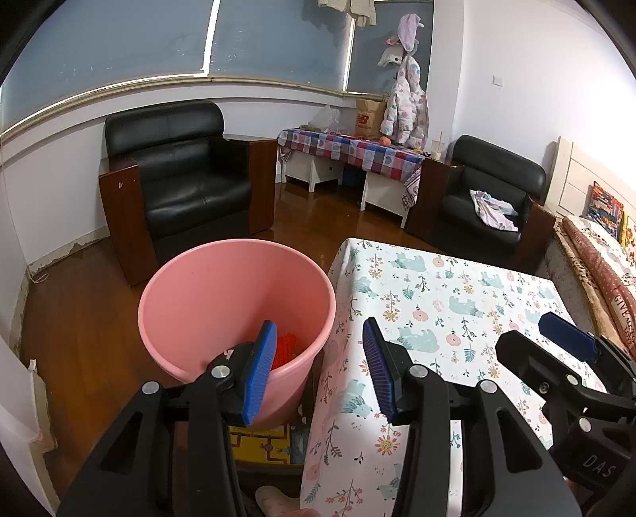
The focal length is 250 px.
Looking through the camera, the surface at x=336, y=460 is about 150 millimetres away.
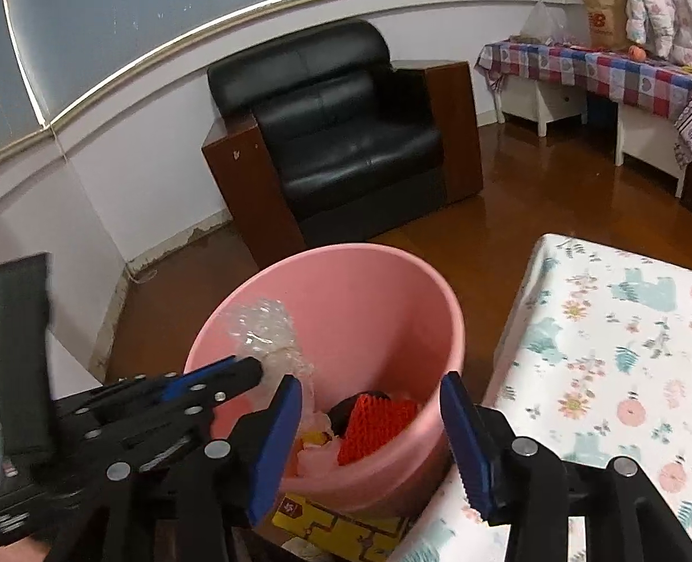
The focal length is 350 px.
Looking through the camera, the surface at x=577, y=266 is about 264 millimetres away.
